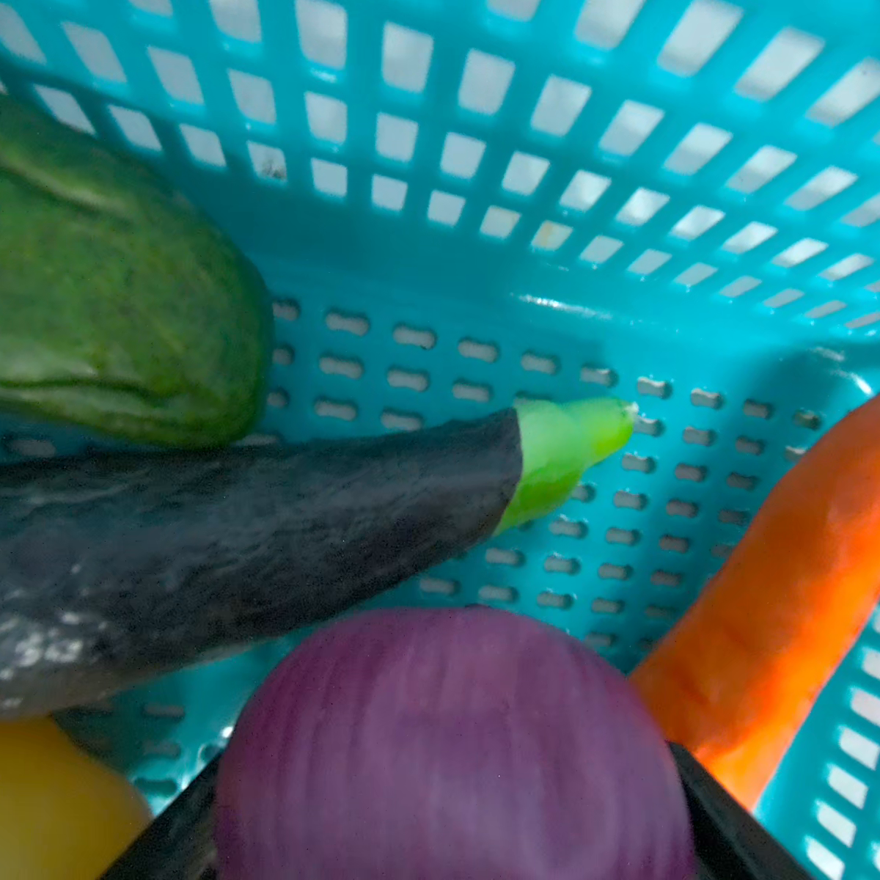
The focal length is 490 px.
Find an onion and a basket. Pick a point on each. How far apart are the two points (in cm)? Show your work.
Onion: pixel (443, 743), depth: about 6.2 cm
Basket: pixel (707, 206), depth: about 8.1 cm
Difference in the image plane: about 8.4 cm
Depth difference = 8.1 - 6.2 = 1.9 cm
Straight-line distance = sqrt(difference in the image plane^2 + depth difference^2) = sqrt(8.4^2 + 1.9^2) = 8.6 cm
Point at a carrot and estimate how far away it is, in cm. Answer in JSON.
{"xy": [731, 680], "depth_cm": 10.1}
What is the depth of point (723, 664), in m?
0.103
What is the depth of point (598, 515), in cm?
12.6
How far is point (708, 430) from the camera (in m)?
0.127
